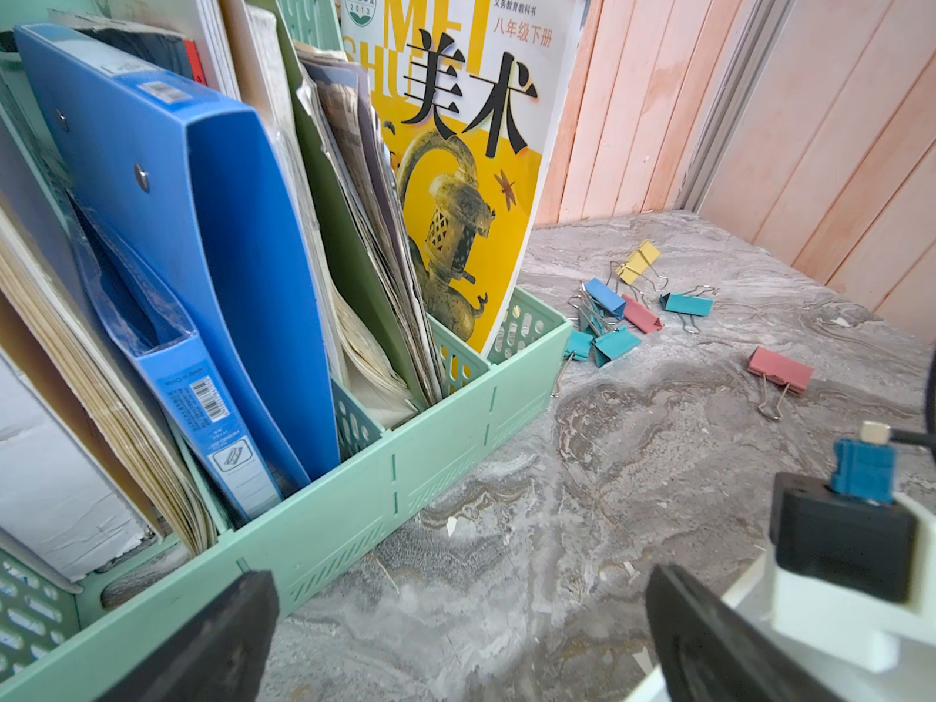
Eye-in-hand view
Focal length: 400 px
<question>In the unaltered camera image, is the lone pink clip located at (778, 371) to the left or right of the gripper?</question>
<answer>right</answer>
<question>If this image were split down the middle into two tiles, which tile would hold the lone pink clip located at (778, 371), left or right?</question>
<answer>right</answer>
